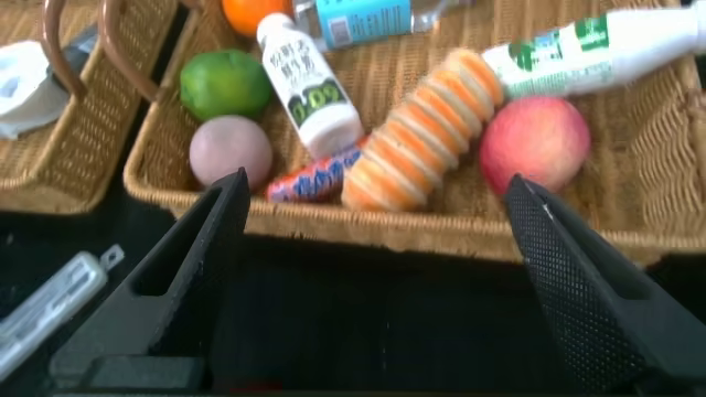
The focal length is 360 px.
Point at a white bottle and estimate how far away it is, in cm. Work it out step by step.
Pixel: (322, 111)
Endpoints: (279, 96), (330, 70)
Apparent size = √((330 − 279)² + (96 − 70)²) = 57 px
Actual size ≈ 4.7 cm
Depth = focal length × actual size ÷ apparent size = 360 × 4.7 ÷ 57 = 29.7 cm
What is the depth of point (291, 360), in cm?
26.7
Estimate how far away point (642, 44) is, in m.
0.23
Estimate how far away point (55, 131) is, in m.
0.31
